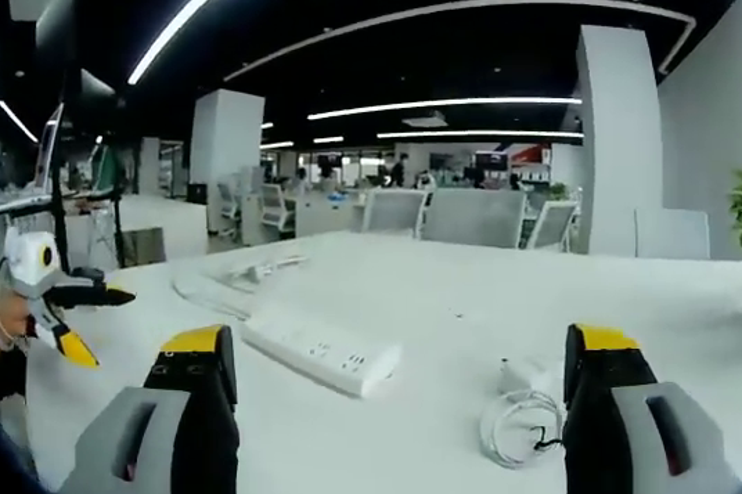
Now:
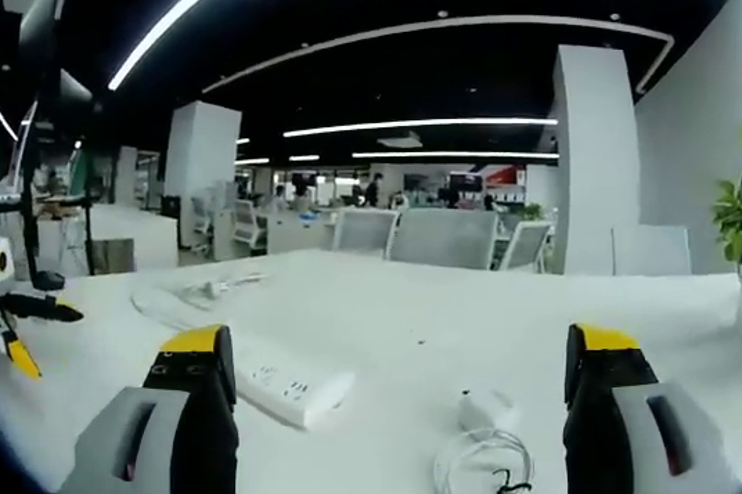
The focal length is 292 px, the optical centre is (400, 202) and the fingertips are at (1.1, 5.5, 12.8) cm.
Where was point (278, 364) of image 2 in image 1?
[331, 341]
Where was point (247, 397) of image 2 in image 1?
[304, 372]
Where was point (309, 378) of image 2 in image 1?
[364, 351]
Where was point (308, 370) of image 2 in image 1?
[360, 344]
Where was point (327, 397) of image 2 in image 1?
[381, 369]
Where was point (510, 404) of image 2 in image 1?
[543, 369]
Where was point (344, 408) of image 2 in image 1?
[394, 378]
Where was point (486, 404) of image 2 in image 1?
[523, 370]
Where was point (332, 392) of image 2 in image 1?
[385, 364]
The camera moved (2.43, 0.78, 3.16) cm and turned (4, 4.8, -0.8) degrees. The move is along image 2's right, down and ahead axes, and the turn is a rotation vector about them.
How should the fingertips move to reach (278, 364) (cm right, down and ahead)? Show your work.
Match in image 1: (331, 341)
Lens distortion: too large to triangulate
Estimated depth: about 26.1 cm
Right of the camera: about -13.1 cm
Down from the camera: about 17.6 cm
Offset = (right, down, depth) - fingertips = (-13.1, 17.6, 26.1) - (1.1, 5.5, 12.8) = (-14.2, 12.1, 13.3) cm
Would closing now pinch that exact spot? no
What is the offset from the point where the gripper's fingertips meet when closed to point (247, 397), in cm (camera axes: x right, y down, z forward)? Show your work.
Match in image 1: (304, 372)
Lens distortion: too large to triangulate
Estimated depth: about 21.7 cm
Right of the camera: about -15.6 cm
Down from the camera: about 19.9 cm
Offset = (right, down, depth) - fingertips = (-15.6, 19.9, 21.7) - (1.1, 5.5, 12.8) = (-16.7, 14.4, 8.9) cm
Would closing now pinch that exact spot? no
